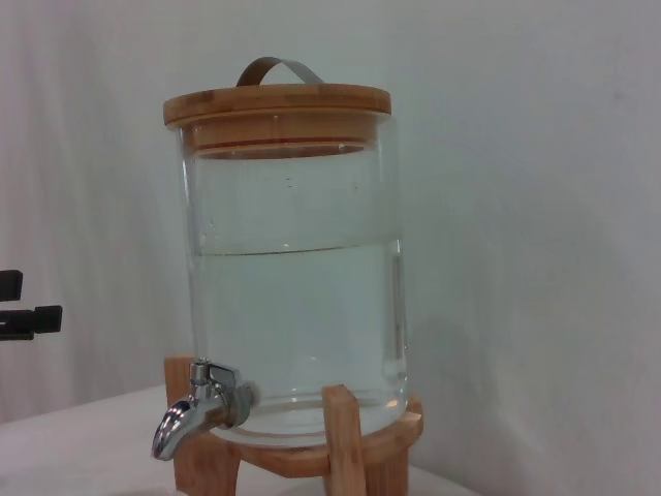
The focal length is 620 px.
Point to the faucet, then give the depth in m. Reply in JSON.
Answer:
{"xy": [197, 407], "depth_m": 0.390}

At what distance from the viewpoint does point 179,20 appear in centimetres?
82.3

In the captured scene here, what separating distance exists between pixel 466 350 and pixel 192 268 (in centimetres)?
25.9

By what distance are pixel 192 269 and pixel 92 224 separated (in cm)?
76.9

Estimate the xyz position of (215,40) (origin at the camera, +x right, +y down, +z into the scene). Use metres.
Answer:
(-0.149, -0.257, 0.767)

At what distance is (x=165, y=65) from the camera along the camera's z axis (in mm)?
859

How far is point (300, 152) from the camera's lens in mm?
381

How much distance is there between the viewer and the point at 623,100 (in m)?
0.418

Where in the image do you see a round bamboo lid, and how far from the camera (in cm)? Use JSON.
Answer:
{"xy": [276, 106], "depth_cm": 36.5}

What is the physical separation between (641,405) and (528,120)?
0.719ft

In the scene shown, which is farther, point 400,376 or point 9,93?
point 9,93

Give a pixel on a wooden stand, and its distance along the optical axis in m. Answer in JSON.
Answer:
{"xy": [347, 438], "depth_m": 0.364}

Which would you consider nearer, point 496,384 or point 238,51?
point 496,384

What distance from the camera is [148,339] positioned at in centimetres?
100.5

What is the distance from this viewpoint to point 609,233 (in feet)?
1.433

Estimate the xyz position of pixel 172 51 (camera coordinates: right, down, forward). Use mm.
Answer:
(-220, -267, 841)

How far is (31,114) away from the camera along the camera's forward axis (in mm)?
1244

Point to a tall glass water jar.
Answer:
[294, 279]

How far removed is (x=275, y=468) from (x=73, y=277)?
3.073 ft

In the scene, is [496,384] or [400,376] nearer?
[400,376]

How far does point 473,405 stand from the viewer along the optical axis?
1.814ft

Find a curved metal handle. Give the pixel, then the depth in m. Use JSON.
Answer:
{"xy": [278, 69], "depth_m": 0.434}
